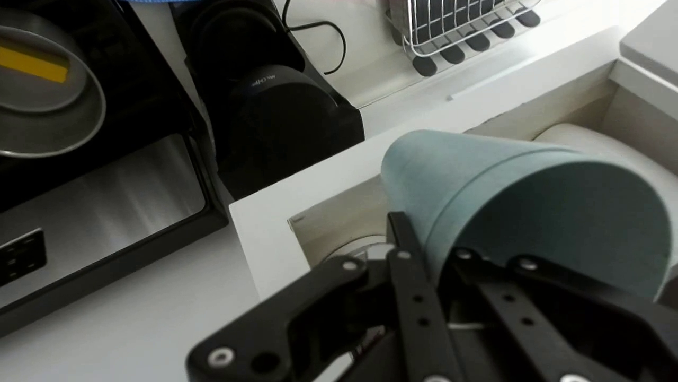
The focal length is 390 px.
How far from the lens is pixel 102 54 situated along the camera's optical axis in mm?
600

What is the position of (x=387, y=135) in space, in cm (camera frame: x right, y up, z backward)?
(3.8, 4.9, -32.0)

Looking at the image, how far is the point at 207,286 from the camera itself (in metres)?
0.63

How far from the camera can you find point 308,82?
482 mm

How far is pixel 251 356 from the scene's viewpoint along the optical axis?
0.278 feet

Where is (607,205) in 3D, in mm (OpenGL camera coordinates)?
(105, -5, -155)

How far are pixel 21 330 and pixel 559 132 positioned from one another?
2.678 ft

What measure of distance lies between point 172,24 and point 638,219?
69.0 cm

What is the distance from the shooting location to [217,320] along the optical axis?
59.6cm

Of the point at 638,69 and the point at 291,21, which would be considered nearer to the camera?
the point at 638,69

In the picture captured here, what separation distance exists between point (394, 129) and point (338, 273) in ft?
0.74

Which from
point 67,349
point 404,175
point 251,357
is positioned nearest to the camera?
point 251,357

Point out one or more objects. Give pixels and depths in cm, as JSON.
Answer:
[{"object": "cup", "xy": [449, 159], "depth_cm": 15.7}]

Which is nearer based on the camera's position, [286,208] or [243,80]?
[286,208]

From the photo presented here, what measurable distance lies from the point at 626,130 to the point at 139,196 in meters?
0.64

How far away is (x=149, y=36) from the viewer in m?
0.64

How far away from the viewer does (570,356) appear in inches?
2.95

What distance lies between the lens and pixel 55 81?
58.7 cm
